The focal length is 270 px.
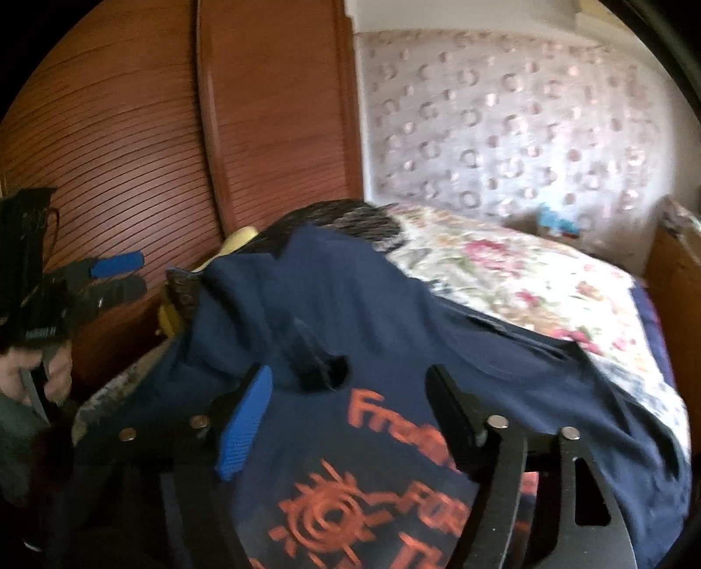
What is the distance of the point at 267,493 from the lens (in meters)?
0.180

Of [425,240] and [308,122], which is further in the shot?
[425,240]

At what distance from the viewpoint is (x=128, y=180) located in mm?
494

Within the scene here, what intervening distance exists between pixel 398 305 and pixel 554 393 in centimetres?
22.0

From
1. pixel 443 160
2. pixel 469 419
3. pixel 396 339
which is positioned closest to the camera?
pixel 469 419

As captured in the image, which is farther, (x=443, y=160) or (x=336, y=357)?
(x=443, y=160)

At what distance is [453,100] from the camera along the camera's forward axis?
4.607ft

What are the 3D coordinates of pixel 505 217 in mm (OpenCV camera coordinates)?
(1098, -564, 1647)

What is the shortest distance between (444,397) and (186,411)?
0.243 m

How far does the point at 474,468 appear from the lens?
0.066 meters

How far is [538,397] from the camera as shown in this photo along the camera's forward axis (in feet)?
0.750

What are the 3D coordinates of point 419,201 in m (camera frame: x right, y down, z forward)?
(0.545, -0.747, 2.001)

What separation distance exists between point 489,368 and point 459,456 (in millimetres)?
232

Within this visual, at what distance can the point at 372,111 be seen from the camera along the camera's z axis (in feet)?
5.863

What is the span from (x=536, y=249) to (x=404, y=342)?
1082 mm

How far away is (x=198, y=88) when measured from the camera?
0.529m

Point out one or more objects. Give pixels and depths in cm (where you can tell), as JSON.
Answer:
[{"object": "wooden wardrobe", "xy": [131, 153]}, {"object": "floral quilt", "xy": [526, 272], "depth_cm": 87.4}]

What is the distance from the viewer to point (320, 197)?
1.099m
